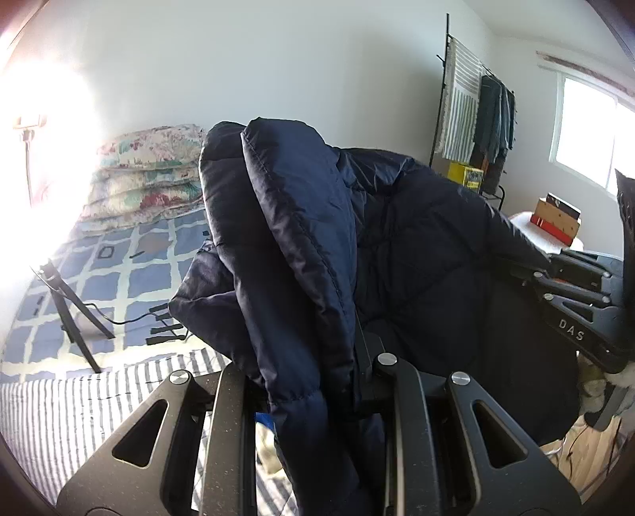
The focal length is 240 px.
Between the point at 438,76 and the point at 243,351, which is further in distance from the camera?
the point at 438,76

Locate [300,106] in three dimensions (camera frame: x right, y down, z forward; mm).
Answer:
(-97, -781, 1162)

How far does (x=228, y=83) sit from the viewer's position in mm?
920

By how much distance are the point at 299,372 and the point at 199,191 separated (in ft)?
2.61

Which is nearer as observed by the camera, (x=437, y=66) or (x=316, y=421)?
(x=316, y=421)

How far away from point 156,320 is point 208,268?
37.1 cm

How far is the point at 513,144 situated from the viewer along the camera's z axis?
5.835ft

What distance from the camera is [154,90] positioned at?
0.75m

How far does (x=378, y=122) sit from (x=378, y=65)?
408mm

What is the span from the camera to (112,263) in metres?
0.46

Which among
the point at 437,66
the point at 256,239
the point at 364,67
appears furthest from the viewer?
the point at 437,66

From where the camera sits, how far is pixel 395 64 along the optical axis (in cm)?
124.0

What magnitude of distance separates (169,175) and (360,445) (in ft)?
2.60

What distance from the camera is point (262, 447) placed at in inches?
6.33

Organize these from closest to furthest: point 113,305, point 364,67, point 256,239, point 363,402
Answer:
point 363,402 → point 256,239 → point 113,305 → point 364,67

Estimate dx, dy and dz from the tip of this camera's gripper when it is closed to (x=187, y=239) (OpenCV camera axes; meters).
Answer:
(-0.358, -0.066, 0.476)

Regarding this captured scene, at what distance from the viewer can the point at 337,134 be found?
135.3cm

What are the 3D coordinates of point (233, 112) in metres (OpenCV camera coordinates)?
(-0.414, -0.678, 1.013)

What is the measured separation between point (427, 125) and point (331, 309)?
6.730 ft

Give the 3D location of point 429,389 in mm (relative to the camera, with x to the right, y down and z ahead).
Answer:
(36, 45, 65)

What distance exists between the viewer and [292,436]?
6.5 cm

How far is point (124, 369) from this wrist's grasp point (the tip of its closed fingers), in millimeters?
343

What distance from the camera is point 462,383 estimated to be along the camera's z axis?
60mm

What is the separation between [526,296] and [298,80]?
1.35 metres

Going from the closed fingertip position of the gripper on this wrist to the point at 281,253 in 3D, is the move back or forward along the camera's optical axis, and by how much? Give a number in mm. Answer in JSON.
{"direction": "back", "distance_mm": 41}

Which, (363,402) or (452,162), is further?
(452,162)

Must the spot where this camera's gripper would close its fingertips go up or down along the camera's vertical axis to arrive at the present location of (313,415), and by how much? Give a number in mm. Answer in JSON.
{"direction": "down", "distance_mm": 20}
